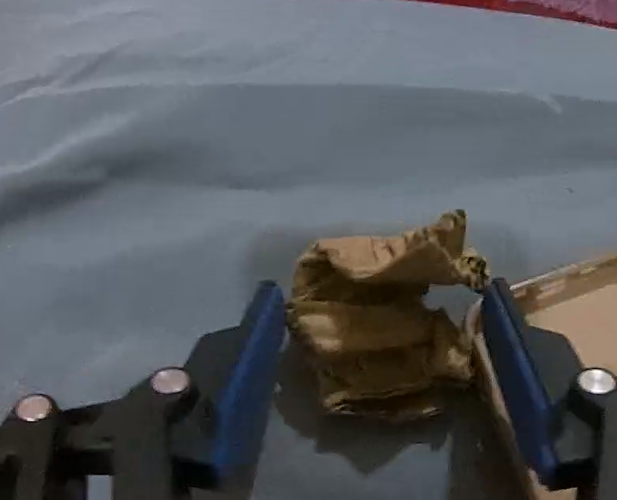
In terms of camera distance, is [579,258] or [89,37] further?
[89,37]

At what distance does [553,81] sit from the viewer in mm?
178

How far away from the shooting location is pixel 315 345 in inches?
4.57

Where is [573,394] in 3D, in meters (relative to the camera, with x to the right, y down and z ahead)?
(0.044, 0.027, 0.072)

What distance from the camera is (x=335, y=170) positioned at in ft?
0.56

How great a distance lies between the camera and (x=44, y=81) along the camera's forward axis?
0.22m

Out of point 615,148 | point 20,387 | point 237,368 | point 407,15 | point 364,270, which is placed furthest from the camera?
point 407,15

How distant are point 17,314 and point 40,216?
1.65 inches

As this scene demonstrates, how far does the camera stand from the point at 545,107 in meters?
0.17

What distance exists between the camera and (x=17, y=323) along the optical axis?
148 mm

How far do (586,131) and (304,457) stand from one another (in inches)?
6.18

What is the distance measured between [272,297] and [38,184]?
12.3cm

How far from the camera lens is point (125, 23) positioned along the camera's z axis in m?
0.25

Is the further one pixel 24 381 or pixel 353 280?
pixel 24 381

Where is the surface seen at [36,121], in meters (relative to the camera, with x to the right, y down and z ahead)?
(-0.132, -0.054, 0.199)

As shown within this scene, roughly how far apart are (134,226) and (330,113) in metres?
0.08

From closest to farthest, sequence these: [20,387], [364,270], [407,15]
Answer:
[364,270]
[20,387]
[407,15]

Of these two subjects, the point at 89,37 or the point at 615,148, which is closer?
the point at 615,148

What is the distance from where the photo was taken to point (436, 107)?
0.17 m

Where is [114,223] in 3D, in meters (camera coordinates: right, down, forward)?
(-0.072, -0.007, 0.168)

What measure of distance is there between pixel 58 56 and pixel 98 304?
0.550 ft

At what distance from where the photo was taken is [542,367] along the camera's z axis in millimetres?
82

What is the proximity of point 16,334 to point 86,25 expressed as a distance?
0.20 meters
